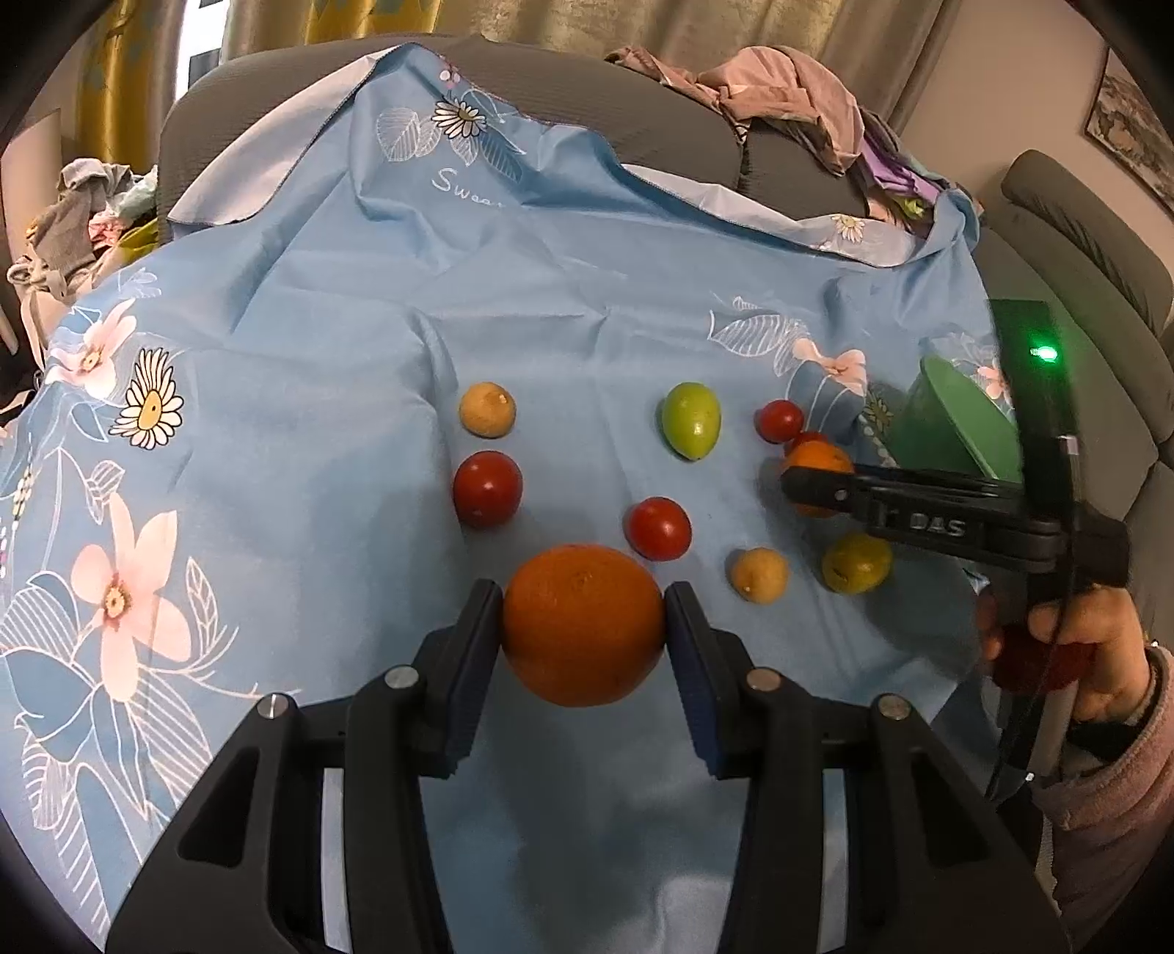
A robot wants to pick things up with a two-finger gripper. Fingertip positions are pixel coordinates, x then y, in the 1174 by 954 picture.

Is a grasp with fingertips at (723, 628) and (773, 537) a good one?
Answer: Yes

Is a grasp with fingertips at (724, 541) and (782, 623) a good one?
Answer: Yes

